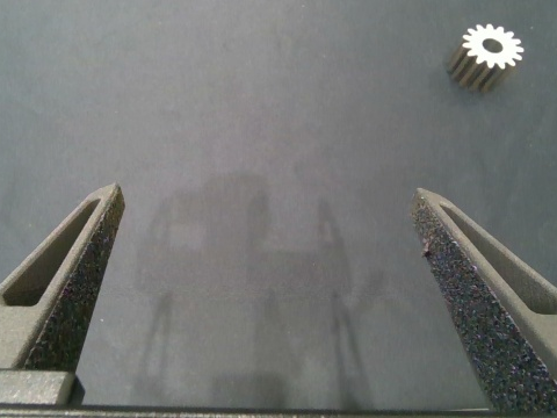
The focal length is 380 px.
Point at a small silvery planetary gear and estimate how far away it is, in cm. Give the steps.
Location: (486, 56)
Edge pixels: (463, 40), (506, 75)
Span in pixels = sqrt((506 - 463)^2 + (75 - 40)^2) = 55 px
Actual span: about 4.0 cm
Depth = focal length * actual span / span in pixels = 380 * 4.0 / 55 = 27.6 cm
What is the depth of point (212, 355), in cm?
21.7
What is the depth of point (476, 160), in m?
0.263
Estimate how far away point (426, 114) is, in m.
0.278
